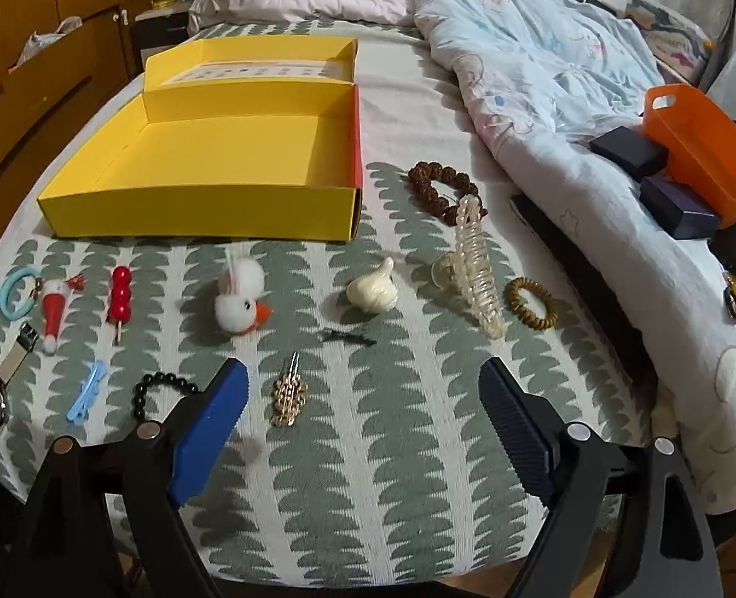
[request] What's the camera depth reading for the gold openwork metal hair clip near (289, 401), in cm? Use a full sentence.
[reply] The image puts the gold openwork metal hair clip near (289, 401) at a depth of 21.9 cm.
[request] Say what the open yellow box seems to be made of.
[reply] It seems to be made of cardboard.
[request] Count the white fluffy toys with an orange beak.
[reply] Just one.
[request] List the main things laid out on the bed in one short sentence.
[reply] There are a yellow box, beaded bracelets, hair clips, a coiled hair tie, a clear claw clip, a white fluffy toy with an orange beak, a garlic-like bulb, a red beaded stick and a small red and white figure.
